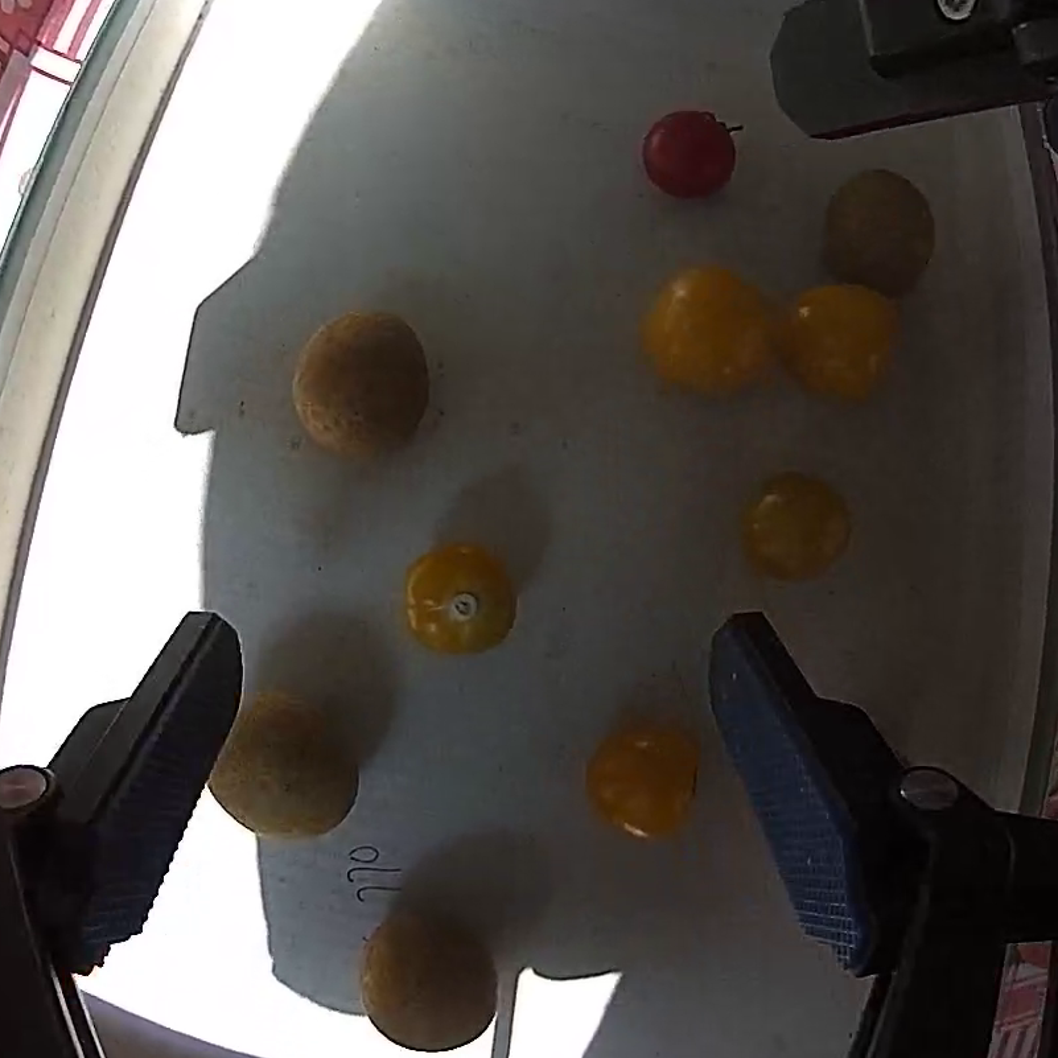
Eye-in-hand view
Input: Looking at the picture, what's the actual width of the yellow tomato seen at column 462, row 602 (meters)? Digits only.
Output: 0.018
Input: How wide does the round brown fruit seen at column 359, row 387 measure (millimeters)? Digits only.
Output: 24
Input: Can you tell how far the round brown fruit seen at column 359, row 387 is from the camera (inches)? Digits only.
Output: 5.5
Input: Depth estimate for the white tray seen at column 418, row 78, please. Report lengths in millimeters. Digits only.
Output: 178
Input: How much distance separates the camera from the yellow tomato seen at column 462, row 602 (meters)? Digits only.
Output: 0.129
